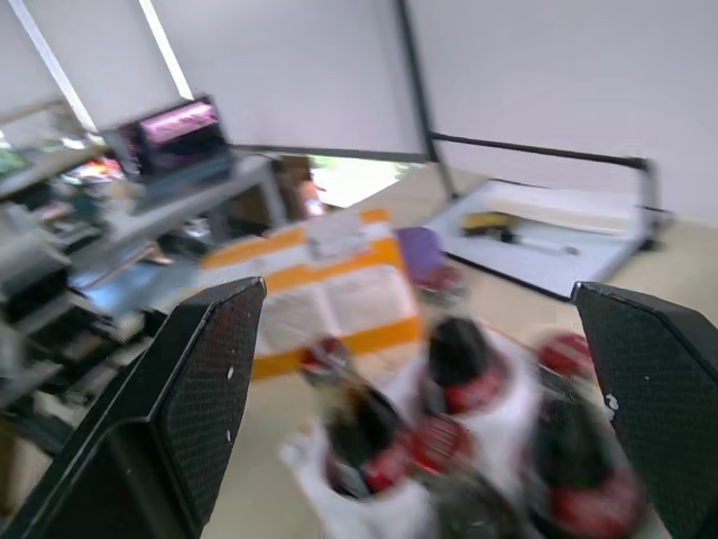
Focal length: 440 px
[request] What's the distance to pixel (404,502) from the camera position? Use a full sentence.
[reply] Along the camera's viewing axis, pixel (404,502) is 23.5 centimetres out.
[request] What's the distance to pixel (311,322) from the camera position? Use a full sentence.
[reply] Along the camera's viewing axis, pixel (311,322) is 46.7 centimetres out.
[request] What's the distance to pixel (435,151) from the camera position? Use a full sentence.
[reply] Along the camera's viewing axis, pixel (435,151) is 94.4 centimetres out.
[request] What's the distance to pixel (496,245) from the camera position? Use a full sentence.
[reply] Along the camera's viewing axis, pixel (496,245) is 55.3 centimetres out.
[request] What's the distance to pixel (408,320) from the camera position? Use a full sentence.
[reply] Along the camera's viewing axis, pixel (408,320) is 48.1 centimetres out.
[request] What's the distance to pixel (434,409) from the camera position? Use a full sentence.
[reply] Along the camera's viewing axis, pixel (434,409) is 27.6 centimetres out.
